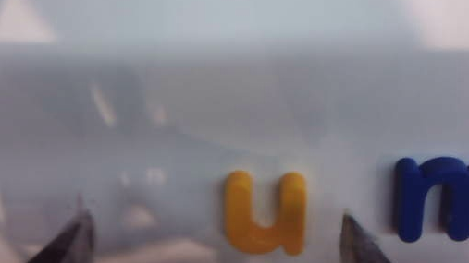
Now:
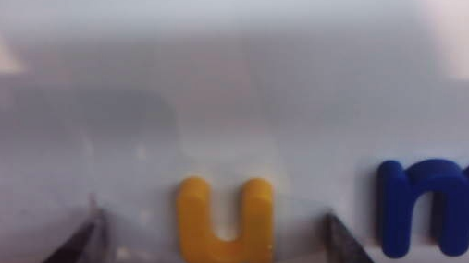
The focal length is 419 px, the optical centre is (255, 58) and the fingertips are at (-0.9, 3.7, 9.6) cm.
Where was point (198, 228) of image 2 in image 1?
[242, 214]
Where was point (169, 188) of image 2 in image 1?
[219, 181]
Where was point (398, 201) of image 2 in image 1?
[412, 193]
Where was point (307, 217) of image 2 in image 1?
[334, 206]
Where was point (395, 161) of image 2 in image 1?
[410, 159]
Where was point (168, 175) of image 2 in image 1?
[219, 170]
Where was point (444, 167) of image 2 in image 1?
[451, 164]
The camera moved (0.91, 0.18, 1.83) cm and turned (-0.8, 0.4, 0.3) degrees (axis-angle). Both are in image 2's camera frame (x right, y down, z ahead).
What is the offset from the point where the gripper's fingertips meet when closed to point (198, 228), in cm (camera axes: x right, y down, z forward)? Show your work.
Same point in image 1: (242, 214)
Lens distortion: small
With the camera's turn undone = (242, 214) rotated by (0.8, -0.4, -0.3) degrees = (240, 207)
Parallax in x = 240 - 198 = 42 px
Pixels from centre = 240 - 255 = -15 px
Depth = (focal length * move right - pixels from centre * move ahead) / parallax = (419 * 0.91 - (-15) * 1.83) / 42 = (381.29 - (-27.45)) / 42 = 408.74 / 42 = 9.7 cm
Right of the camera = (x - centre x) * depth / focal length = (198 - 255) * 9.7 / 419 = -1.3 cm
Down from the camera = (y - centre y) * depth / focal length = (228 - 58) * 9.7 / 419 = 3.9 cm
Offset = (right, down, depth) - fingertips = (-1.3, 3.9, 9.7) - (-0.9, 3.7, 9.6) = (-0.4, 0.2, 0.1) cm
Would the fingertips close on that exact spot? yes
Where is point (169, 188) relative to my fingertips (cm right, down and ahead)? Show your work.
Same point in image 1: (219, 181)
Lens distortion: small
With the camera's turn undone = (219, 181) rotated by (0.8, -0.4, -0.3) degrees = (217, 175)
Parallax in x = 217 - 169 = 48 px
Pixels from centre = 217 - 255 = -38 px
Depth = (focal length * move right - pixels from centre * move ahead) / parallax = (419 * 0.91 - (-38) * 1.83) / 48 = (381.29 - (-69.54)) / 48 = 450.83 / 48 = 9.4 cm
Right of the camera = (x - centre x) * depth / focal length = (169 - 255) * 9.4 / 419 = -1.9 cm
Down from the camera = (y - centre y) * depth / focal length = (188 - 58) * 9.4 / 419 = 2.9 cm
Offset = (right, down, depth) - fingertips = (-1.9, 2.9, 9.4) - (-0.9, 3.7, 9.6) = (-1.0, -0.8, -0.2) cm
Would the fingertips close on that exact spot? yes
